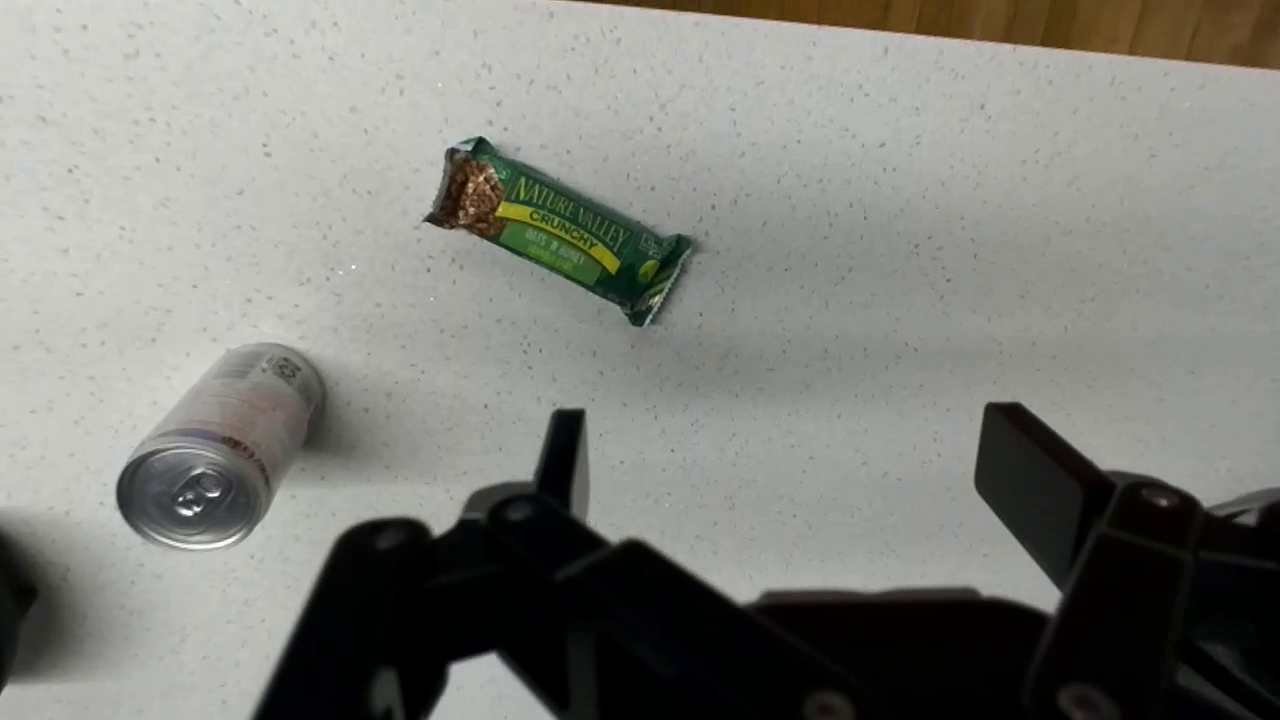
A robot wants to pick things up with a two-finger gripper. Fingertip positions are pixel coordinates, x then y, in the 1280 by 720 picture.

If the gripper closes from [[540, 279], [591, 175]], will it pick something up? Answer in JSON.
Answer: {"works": true}

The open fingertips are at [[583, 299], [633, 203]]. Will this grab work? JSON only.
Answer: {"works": true}

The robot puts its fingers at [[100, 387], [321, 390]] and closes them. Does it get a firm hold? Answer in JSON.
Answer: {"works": false, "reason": "slips"}

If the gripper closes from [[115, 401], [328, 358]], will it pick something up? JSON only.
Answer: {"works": false, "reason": "slips"}

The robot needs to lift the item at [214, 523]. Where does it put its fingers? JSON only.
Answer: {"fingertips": [[130, 414], [299, 499]]}

